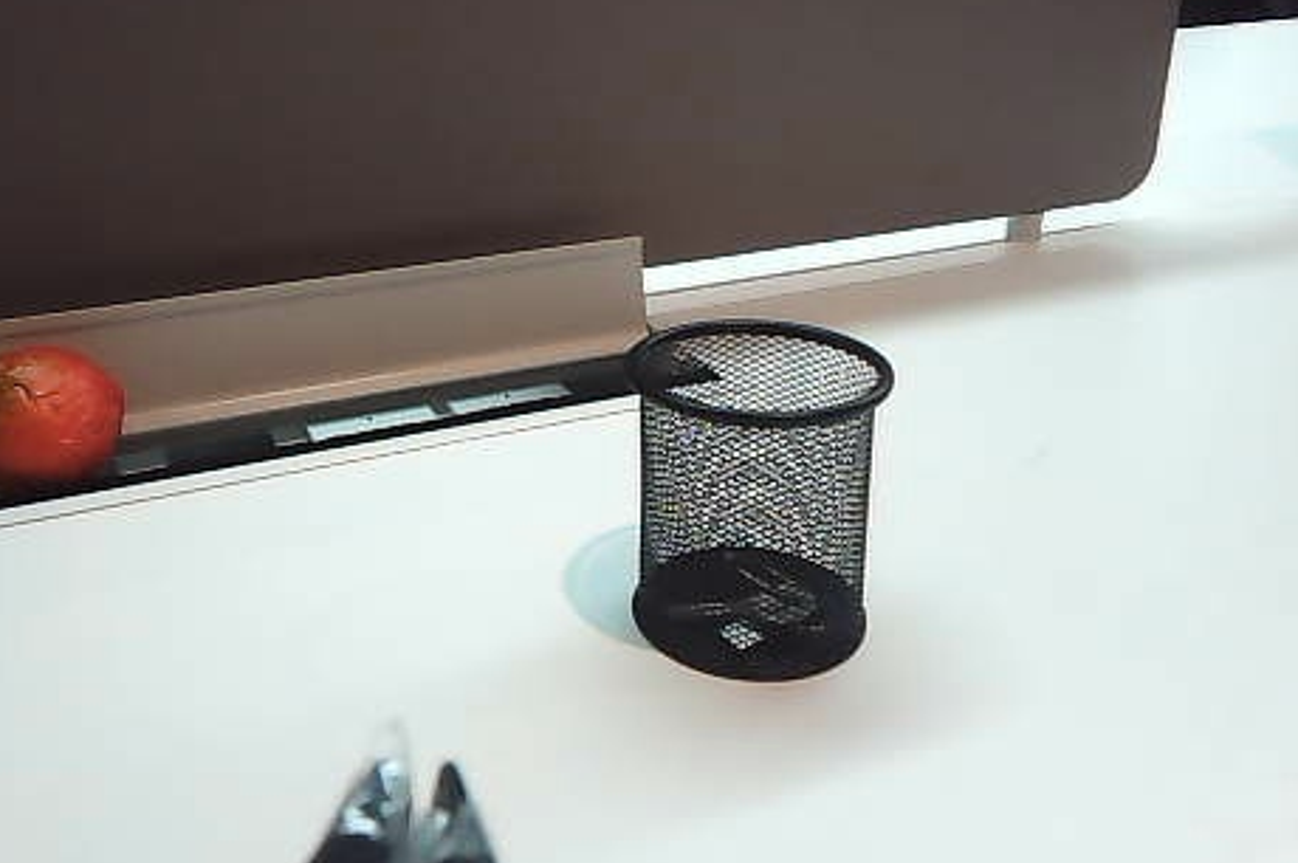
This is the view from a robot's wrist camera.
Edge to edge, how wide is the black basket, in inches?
I'd put it at 3.0 in.

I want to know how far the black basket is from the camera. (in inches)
16.8 in from the camera.

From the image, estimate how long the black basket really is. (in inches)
Roughly 5.0 in at its longest.

